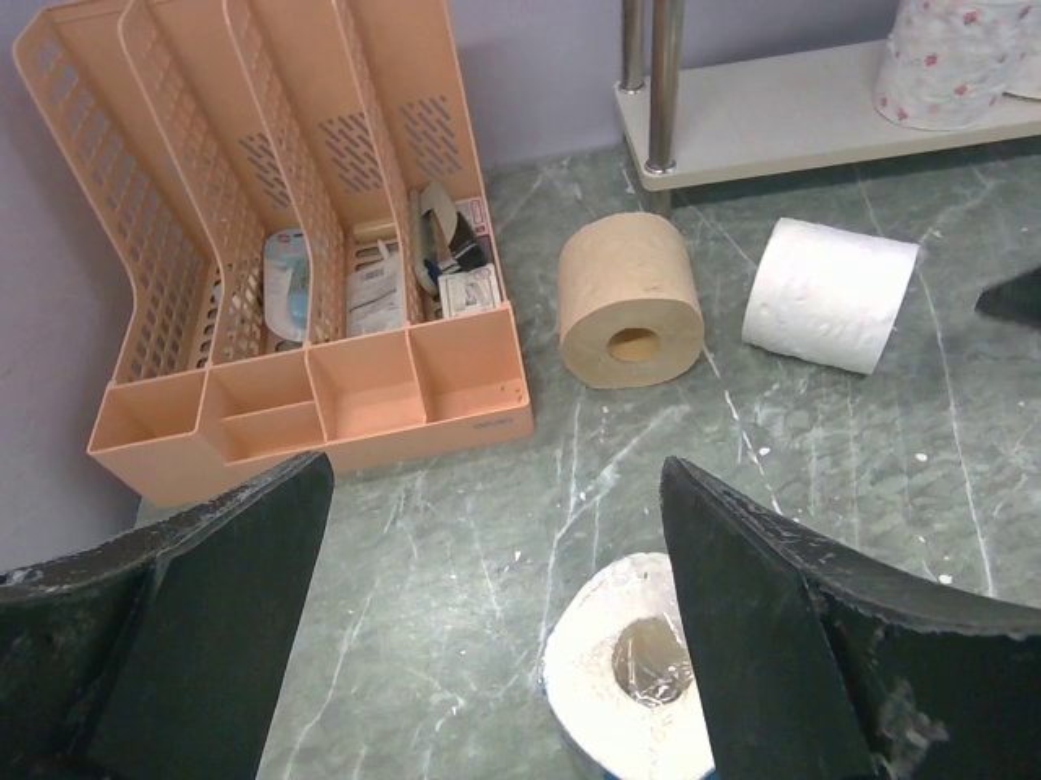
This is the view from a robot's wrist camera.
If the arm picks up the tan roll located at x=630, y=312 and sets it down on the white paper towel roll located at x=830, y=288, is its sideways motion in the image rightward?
Yes.
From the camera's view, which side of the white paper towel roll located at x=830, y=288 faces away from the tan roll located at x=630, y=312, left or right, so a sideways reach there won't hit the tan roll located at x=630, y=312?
Right.
